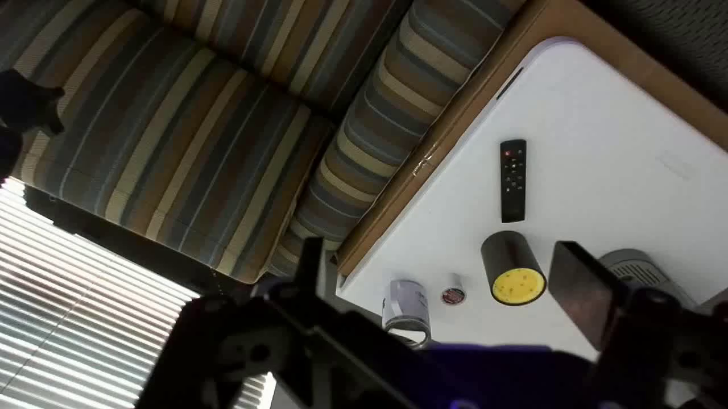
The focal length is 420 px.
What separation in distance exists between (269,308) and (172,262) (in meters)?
1.132

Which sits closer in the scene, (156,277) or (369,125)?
(369,125)

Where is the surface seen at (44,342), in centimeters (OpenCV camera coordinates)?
(-75.8, 32.1, 98.7)

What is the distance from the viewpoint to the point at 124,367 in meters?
1.039

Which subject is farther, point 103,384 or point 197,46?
point 103,384

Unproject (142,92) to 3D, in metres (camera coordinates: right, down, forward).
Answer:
(-0.397, -0.203, 0.743)

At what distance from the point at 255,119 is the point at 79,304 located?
0.698 metres

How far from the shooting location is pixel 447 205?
73.7 cm

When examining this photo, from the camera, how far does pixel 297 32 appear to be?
824 millimetres

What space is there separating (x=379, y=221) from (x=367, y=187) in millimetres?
71

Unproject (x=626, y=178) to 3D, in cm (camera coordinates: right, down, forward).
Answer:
(43.1, -4.8, 69.0)

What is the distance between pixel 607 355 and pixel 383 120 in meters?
0.649

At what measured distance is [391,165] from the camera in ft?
2.508

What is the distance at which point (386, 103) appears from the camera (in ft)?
2.290

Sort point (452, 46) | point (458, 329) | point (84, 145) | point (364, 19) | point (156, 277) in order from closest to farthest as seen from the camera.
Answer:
point (452, 46) < point (84, 145) < point (364, 19) < point (458, 329) < point (156, 277)

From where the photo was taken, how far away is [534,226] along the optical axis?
75.4 centimetres

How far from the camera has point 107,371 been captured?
1020 millimetres

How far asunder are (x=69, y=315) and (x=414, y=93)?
3.268 feet

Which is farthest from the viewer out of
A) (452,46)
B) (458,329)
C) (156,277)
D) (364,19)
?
(156,277)

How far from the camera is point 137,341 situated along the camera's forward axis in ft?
3.534

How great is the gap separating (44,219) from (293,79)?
77.3 centimetres

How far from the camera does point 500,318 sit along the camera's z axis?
35.31 inches

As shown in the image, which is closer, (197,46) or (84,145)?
(84,145)
